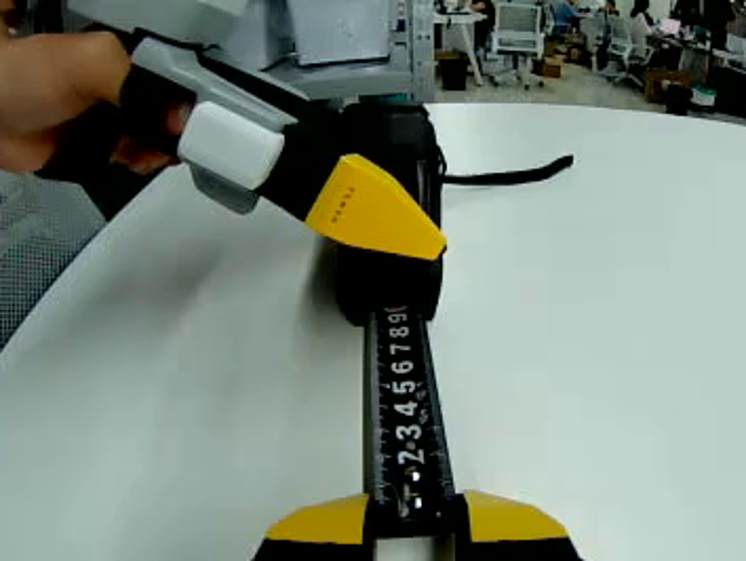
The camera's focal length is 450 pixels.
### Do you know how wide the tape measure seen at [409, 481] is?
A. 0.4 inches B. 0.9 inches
B.

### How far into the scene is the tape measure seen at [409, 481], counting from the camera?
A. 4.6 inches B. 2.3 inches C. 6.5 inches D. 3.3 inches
A.

